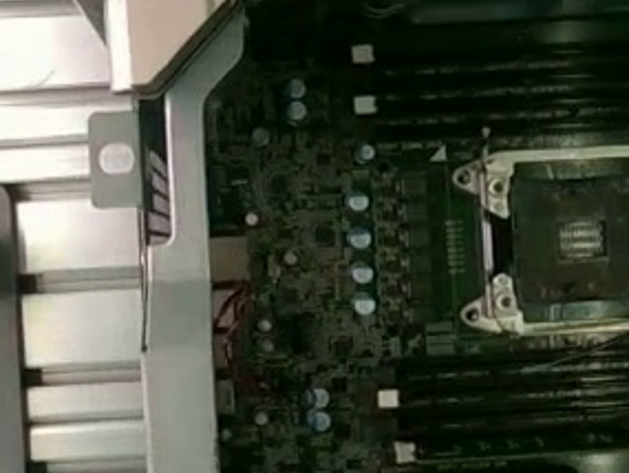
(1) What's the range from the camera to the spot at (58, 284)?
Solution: 369 mm
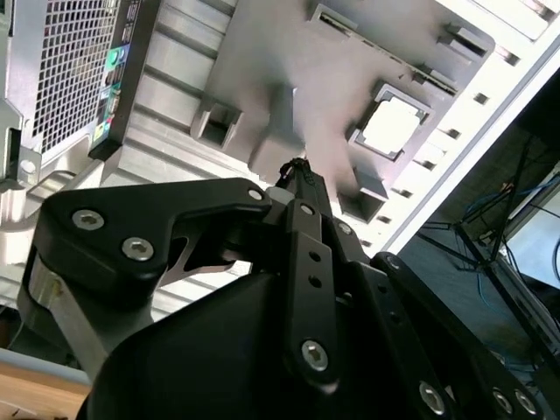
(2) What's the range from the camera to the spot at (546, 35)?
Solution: 301 mm
